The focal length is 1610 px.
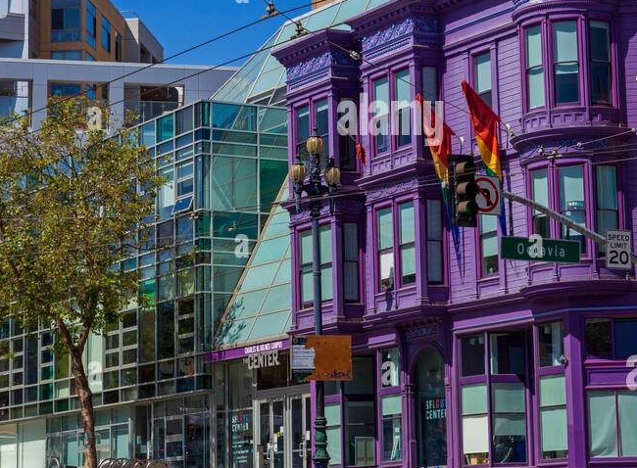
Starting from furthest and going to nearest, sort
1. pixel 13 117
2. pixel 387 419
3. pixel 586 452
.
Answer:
pixel 13 117 > pixel 387 419 > pixel 586 452

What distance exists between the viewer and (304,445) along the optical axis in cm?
4945

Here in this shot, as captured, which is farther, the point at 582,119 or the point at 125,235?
the point at 125,235

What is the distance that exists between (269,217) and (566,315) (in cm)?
1733

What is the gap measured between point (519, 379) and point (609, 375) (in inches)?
127

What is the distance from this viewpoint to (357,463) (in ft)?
152

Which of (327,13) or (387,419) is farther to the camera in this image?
(327,13)

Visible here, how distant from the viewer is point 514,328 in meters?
40.9

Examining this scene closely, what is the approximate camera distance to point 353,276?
46.3 meters

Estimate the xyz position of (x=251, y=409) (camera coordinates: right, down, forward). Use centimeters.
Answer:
(-217, 570, 5256)

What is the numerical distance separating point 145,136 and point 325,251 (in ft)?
49.2

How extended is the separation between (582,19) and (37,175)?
20638mm

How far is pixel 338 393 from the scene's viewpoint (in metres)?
46.7

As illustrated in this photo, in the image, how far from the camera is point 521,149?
40320mm

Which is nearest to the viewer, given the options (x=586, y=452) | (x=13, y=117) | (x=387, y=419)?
(x=586, y=452)

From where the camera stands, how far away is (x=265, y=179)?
181ft

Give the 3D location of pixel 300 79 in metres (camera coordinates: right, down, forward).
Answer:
(-0.55, -4.63, 48.11)

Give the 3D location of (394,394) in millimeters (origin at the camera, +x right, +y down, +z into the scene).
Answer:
(2117, 4456, 44900)

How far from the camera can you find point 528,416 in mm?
40475

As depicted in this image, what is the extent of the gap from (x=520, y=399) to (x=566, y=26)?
9556mm

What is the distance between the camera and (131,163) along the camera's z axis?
172 feet

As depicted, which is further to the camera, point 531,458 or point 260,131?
point 260,131

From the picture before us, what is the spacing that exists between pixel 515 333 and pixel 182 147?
1858cm
